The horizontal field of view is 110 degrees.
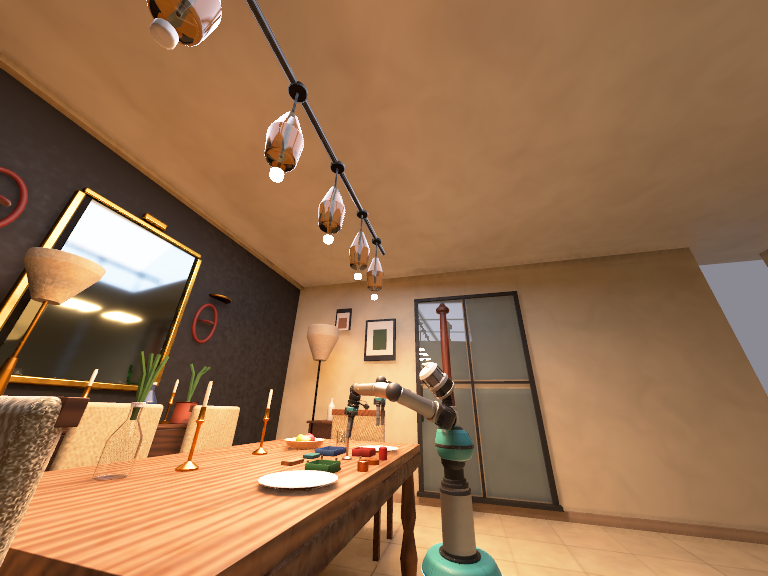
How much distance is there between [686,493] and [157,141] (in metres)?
6.028

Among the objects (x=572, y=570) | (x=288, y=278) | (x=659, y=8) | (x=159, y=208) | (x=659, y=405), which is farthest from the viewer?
(x=288, y=278)

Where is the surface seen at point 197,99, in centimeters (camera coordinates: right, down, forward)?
(-139.6, -141.1, 202.0)

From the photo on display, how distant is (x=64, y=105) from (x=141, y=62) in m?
0.850

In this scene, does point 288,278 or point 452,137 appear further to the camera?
point 288,278

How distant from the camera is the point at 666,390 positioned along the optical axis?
120.86 inches

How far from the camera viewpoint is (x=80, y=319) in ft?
6.685

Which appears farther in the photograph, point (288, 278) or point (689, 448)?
point (288, 278)

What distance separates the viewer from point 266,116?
83.66 inches

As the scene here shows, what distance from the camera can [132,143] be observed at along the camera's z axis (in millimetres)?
2372

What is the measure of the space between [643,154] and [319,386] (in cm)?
462.3

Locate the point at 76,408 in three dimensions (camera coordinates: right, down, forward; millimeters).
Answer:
(-570, 223, 500)

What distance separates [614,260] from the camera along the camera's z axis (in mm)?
3787

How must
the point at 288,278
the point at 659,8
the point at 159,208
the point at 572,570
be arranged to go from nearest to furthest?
the point at 659,8, the point at 572,570, the point at 159,208, the point at 288,278

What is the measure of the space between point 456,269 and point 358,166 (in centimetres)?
241.1

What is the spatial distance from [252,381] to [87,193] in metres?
2.629

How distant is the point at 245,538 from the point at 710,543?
414.6 centimetres

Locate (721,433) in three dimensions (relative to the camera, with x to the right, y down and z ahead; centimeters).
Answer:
(351.8, 151.7, 281.3)

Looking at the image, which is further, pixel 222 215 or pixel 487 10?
pixel 222 215

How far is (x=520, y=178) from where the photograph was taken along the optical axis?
2.623m

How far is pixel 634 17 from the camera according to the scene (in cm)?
154.9

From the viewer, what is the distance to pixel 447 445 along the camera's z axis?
1.383 meters

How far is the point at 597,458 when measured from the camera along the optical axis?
9.820 ft
